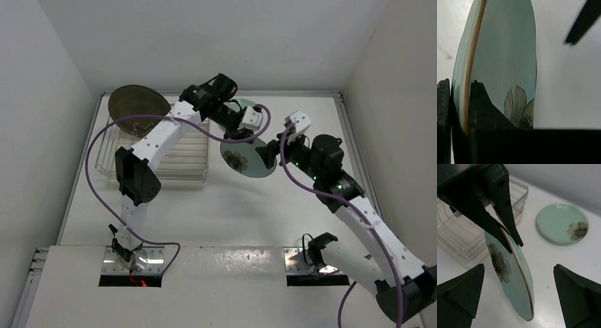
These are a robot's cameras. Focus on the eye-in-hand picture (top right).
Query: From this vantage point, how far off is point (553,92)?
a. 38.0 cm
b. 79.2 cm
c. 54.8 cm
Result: a.
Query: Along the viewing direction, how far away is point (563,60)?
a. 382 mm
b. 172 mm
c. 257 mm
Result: a.
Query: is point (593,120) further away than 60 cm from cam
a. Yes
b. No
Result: b.
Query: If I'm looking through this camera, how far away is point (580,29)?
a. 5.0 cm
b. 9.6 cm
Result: b.
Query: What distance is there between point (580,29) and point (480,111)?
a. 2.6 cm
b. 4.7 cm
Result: b.
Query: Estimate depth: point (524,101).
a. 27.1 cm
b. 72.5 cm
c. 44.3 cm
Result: a.
